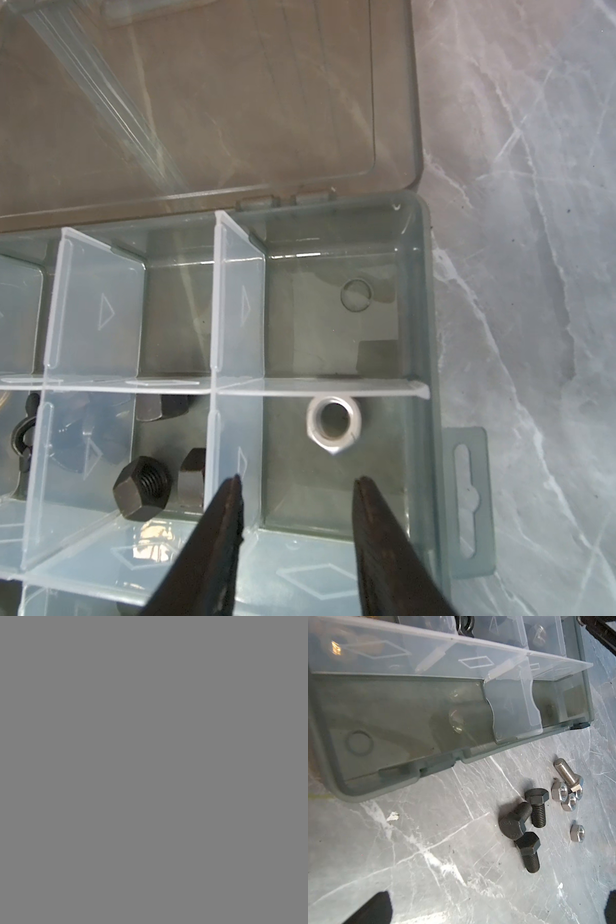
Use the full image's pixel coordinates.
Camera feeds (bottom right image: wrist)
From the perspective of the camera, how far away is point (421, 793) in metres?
0.177

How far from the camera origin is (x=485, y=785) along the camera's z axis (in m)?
0.217

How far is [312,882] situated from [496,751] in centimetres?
12.8

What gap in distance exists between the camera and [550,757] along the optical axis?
295 millimetres

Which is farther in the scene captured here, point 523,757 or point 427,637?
point 523,757

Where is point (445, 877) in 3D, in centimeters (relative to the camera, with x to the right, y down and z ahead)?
(-1.2, 8.1, 18.3)

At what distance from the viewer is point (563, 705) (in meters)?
0.304

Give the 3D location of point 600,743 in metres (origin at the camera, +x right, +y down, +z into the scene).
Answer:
(0.279, -0.050, 0.413)

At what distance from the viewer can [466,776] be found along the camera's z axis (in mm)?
203

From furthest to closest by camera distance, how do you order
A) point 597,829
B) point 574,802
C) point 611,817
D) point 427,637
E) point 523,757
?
1. point 611,817
2. point 597,829
3. point 574,802
4. point 523,757
5. point 427,637

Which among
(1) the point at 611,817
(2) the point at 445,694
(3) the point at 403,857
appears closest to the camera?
(3) the point at 403,857

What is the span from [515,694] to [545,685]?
13.1cm

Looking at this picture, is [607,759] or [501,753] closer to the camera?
[501,753]

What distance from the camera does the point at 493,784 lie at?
8.81 inches

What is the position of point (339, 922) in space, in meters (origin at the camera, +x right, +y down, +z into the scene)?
(-0.068, 0.082, 0.142)

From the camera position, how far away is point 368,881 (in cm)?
15.2

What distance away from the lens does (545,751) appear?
0.287m

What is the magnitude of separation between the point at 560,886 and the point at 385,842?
246 mm

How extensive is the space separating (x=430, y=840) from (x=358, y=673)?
116 millimetres

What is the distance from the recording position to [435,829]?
18.2 centimetres

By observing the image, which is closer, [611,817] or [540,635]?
[540,635]

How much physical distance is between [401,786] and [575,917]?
0.337 metres

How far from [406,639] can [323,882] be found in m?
0.131
